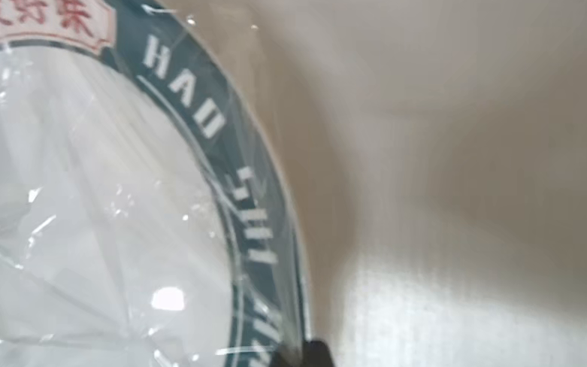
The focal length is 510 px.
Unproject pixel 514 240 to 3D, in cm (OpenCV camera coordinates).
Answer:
(5.5, 1.2, 12.9)

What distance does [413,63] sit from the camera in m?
0.12

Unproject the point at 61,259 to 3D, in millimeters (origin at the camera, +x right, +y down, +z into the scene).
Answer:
(-69, 20, 157)

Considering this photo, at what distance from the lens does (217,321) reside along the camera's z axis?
0.490 feet

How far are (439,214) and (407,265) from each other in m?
0.01

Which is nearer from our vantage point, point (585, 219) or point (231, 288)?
point (585, 219)

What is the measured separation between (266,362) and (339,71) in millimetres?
77

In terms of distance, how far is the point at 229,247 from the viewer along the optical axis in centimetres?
14.3

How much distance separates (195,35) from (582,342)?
0.393ft

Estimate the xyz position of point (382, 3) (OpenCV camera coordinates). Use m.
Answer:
(0.023, -0.043, 0.122)

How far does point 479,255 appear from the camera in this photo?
5.22 inches

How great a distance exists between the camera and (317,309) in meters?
0.15

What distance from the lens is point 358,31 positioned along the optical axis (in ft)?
0.41

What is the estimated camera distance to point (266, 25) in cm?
13.0

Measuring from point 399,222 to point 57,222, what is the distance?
10.0 centimetres

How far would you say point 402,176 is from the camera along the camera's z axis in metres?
0.13

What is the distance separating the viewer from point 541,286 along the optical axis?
5.12 inches

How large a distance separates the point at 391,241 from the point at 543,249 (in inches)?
1.43

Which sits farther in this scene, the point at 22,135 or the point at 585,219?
the point at 22,135

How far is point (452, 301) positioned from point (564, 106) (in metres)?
0.05

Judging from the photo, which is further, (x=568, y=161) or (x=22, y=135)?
(x=22, y=135)
